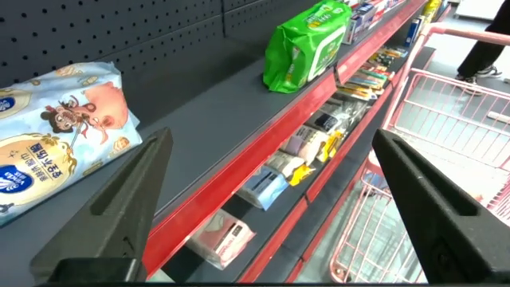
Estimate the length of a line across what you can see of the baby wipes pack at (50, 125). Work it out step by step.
Real span ≈ 12.3 cm
Opposite edges: (33, 78), (73, 183)
Apparent span = √((73 - 33)² + (183 - 78)²) = 112 px
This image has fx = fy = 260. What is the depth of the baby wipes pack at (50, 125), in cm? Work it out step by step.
Distance from the camera = focal length · real span / apparent span = 260 · 12.3 / 112 = 28.6 cm
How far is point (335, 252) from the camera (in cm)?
108.1
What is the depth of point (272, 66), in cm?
45.7
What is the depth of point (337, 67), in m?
0.54
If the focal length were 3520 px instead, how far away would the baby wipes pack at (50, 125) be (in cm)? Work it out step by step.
Distance from the camera = focal length · real span / apparent span = 3520 · 12.3 / 112 = 386.6 cm
